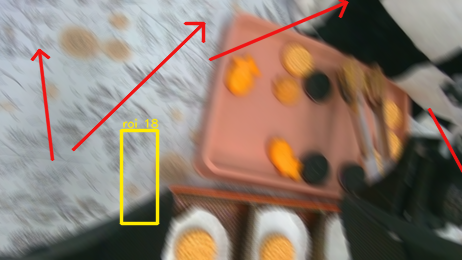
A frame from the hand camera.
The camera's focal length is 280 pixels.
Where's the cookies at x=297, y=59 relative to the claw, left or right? right
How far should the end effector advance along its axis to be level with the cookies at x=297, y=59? 30.1 centimetres
